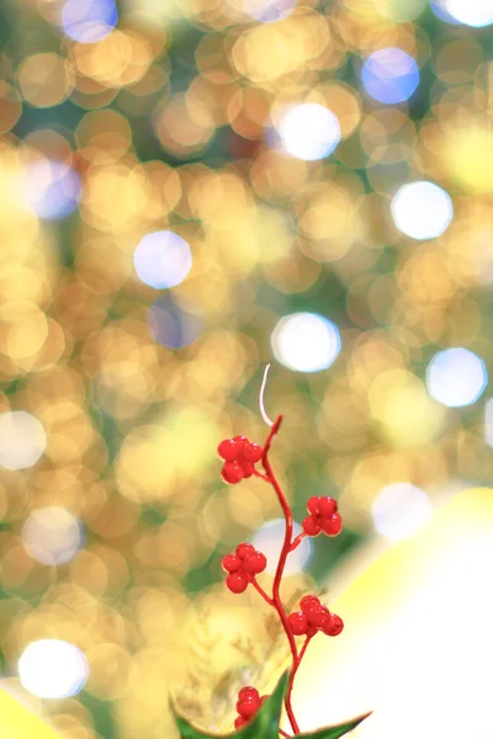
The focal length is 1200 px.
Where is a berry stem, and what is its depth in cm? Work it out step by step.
Pixel: (281, 563)
Opposite edges: (274, 423), (296, 733)
Size in the image = √((296 - 274)² + (733 - 423)²) = 311 px
True size ≈ 12.9 cm
Distance from the camera = focal length × true size / size in the image = 1200 × 12.9 / 311 = 49.8 cm
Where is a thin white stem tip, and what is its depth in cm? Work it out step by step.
Pixel: (261, 397)
Opposite edges: (265, 366), (268, 425)
Size in the image = √((268 - 265)² + (425 - 366)²) = 59 px
True size ≈ 2.5 cm
Distance from the camera = focal length × true size / size in the image = 1200 × 2.5 / 59 = 50.8 cm
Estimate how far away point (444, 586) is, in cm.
58.6
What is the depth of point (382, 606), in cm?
59.0
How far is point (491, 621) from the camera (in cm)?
57.1
